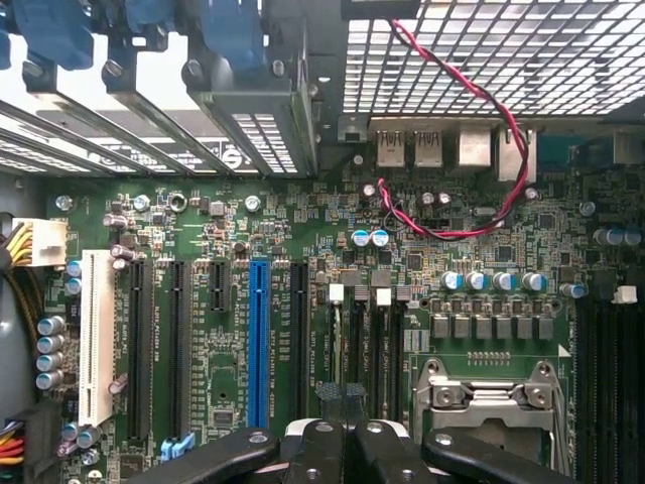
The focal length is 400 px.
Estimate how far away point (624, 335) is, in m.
0.196
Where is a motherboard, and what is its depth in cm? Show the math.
Location: (260, 301)
Edge pixels: (65, 328), (575, 317)
Size in pixels = sqrt((575 - 65)**2 + (328 - 317)**2) = 510 px
Actual size ~ 26.5 cm
Depth = focal length * actual size / size in pixels = 400 * 26.5 / 510 = 20.8 cm
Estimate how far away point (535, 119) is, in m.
0.169
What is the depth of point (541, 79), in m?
0.132
